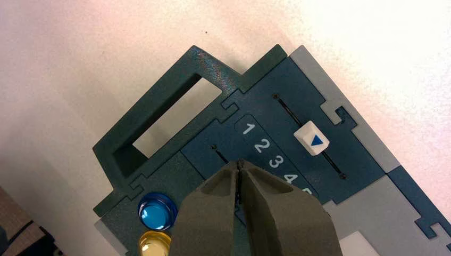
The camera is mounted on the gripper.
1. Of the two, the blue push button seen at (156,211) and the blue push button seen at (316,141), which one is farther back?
The blue push button seen at (156,211)
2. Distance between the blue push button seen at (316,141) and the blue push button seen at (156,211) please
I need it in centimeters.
12.7 cm
